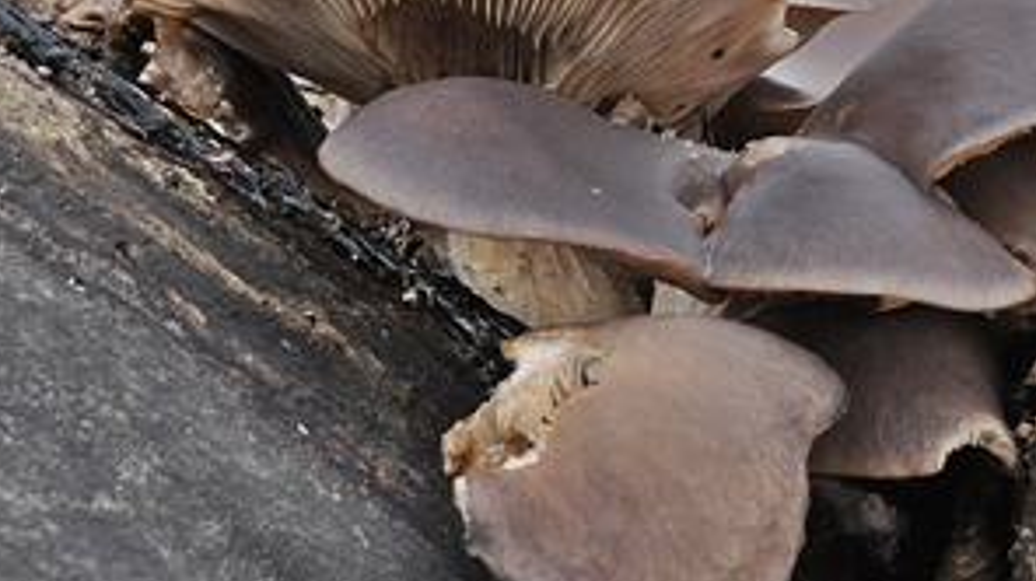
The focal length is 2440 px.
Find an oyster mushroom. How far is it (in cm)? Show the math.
Location: (666, 197)
Endpoints: (337, 134), (1030, 274)
Size in pixels = sqrt((1030 - 337)^2 + (274 - 134)^2) = 707 px
Actual size ≈ 10.9 cm
Distance from the camera = focal length * actual size / size in pixels = 2440 * 10.9 / 707 = 37.6 cm
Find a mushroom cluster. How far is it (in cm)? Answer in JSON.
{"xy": [712, 152], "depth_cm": 40.6}
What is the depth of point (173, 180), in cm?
39.0
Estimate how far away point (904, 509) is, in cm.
42.1
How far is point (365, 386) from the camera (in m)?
0.382
